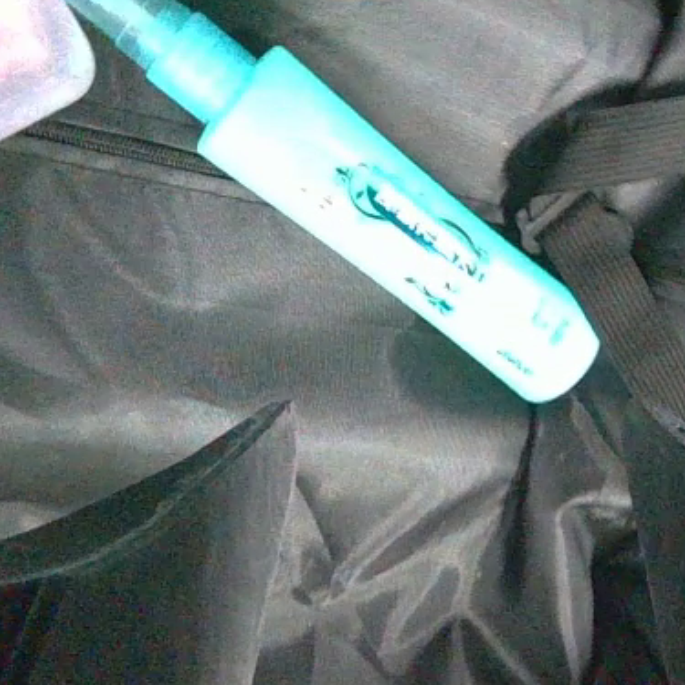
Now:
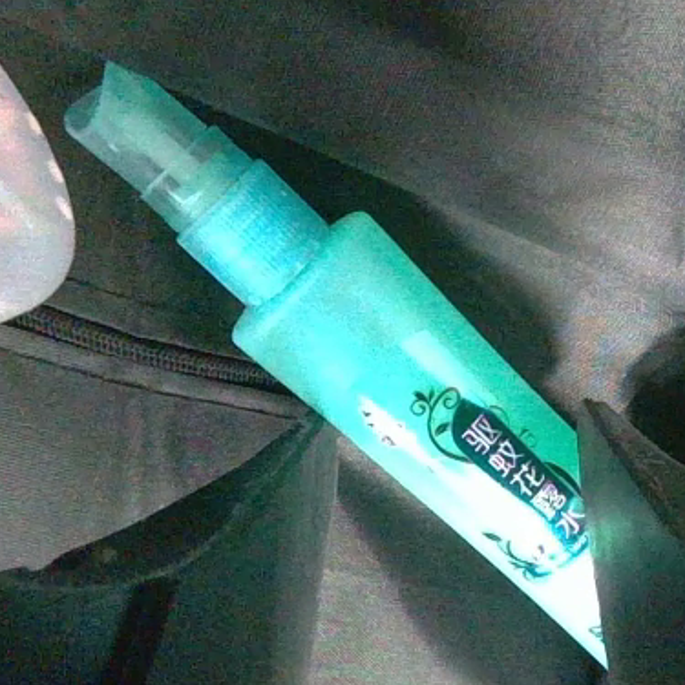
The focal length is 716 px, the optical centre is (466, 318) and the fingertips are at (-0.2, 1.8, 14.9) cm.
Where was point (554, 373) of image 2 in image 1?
[436, 152]
